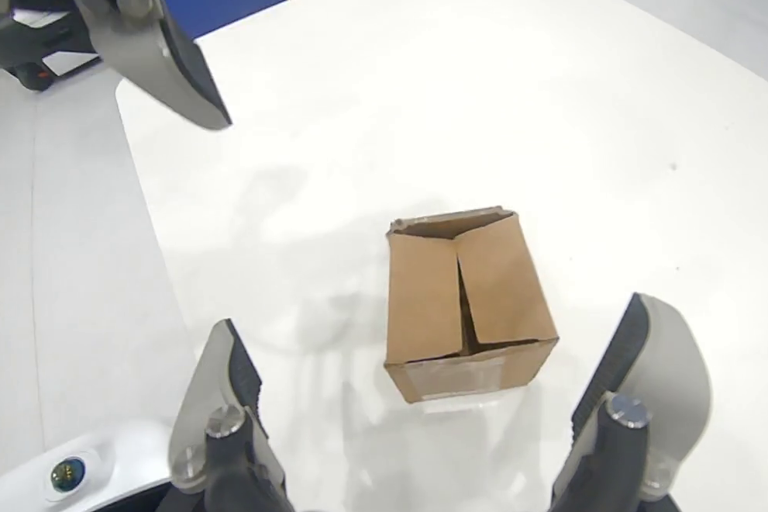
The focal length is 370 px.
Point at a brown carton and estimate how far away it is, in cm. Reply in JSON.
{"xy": [472, 309], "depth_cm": 18.7}
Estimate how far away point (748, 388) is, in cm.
23.0
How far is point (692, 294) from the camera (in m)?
0.262
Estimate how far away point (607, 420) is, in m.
0.072
